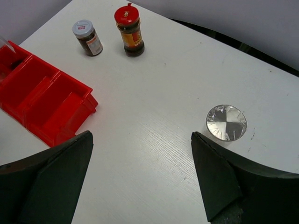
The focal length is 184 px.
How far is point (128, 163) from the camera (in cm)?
45.9
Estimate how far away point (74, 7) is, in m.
0.721
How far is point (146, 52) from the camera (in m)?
0.592
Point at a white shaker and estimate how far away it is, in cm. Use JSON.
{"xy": [226, 122], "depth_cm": 31.7}
